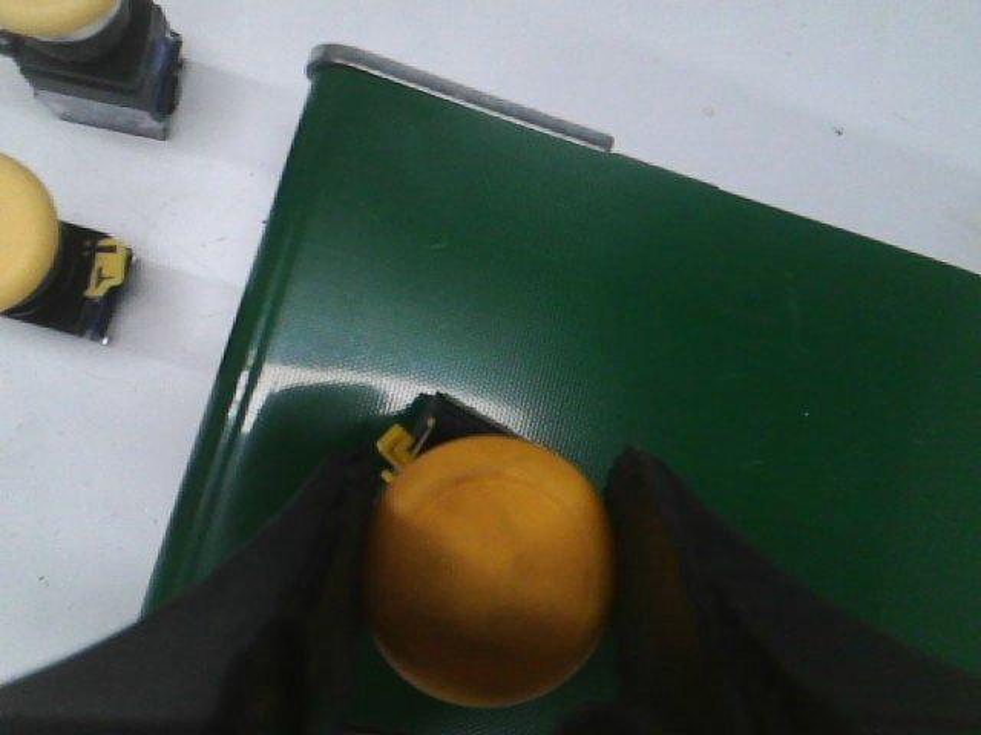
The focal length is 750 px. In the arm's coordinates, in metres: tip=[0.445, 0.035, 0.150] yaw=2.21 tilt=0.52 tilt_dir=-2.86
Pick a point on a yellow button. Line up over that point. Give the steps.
Yellow button: pixel (488, 559)
Where the gripper would land: (489, 551)
Error right in the picture ≈ -0.003 m
Error up in the picture ≈ 0.001 m
Picture right, in the arm's axes = (cos(yaw), sin(yaw)) = (cos(2.21), sin(2.21)) = (-0.597, 0.803)
Picture up, in the arm's axes = (-sin(yaw), cos(yaw)) = (-0.803, -0.597)
Move = error right × picture right + error up × picture up = -0.003 × (-0.597, 0.803) + 0.001 × (-0.803, -0.597) = (0.001, -0.003) m
Target = tip + move = (0.445, 0.035) + (0.001, -0.003) = (0.446, 0.032) m
Length of the move = √(0.001² + (-0.003)²) = 0.003 m
Already lined up (within 0.02 m)? 0.003 < 0.02, so yes
